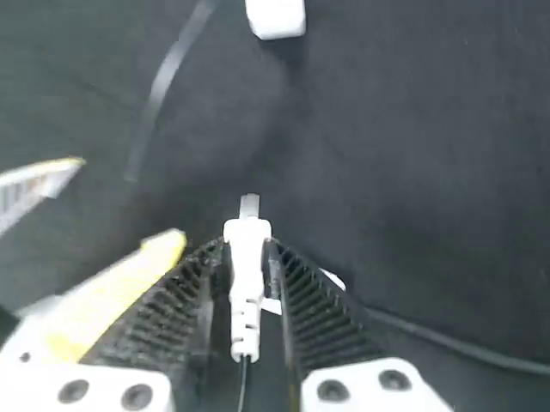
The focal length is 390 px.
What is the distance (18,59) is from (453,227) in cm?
27.7

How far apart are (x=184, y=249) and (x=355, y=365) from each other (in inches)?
6.47

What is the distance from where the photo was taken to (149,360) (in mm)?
81

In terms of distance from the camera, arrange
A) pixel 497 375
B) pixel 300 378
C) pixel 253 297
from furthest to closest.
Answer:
pixel 497 375 > pixel 253 297 > pixel 300 378

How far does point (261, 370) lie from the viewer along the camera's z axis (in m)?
0.224

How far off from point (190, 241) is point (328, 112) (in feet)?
0.362

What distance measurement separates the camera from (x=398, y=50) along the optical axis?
224 mm

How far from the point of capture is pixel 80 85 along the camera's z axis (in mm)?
235

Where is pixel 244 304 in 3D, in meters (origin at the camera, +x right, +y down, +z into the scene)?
(-0.008, 0.033, 0.121)

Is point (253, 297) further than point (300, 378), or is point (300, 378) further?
point (253, 297)

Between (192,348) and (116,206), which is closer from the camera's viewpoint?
(192,348)

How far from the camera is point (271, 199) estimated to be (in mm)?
228

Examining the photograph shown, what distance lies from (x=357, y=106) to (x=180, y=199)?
0.117 metres

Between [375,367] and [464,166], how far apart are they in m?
0.177

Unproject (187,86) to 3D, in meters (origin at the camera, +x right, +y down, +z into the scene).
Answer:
(-0.049, -0.067, 0.232)

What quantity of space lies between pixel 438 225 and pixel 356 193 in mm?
50

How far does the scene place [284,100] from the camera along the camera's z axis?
0.749 ft

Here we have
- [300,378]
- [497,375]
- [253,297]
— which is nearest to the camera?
[300,378]

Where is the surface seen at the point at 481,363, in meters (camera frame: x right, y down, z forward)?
(0.118, 0.092, 0.219)

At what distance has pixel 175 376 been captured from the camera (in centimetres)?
7.8

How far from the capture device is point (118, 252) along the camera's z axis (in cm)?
23.1

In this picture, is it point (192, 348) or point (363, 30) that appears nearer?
point (192, 348)

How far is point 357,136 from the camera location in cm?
22.6
